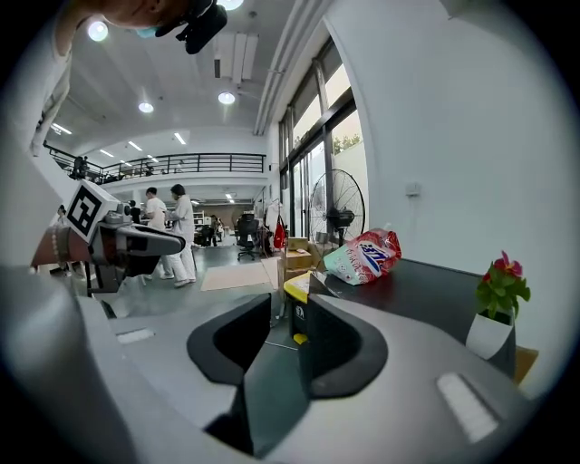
depth from camera for pixel column 282, row 205
11.6 feet
How much more distant from the viewpoint is pixel column 192, row 190 than pixel column 267, row 222?
3.0 feet
Which of pixel column 213, row 211 and pixel column 198, row 299 is at the greater distance from the camera?
pixel column 213, row 211
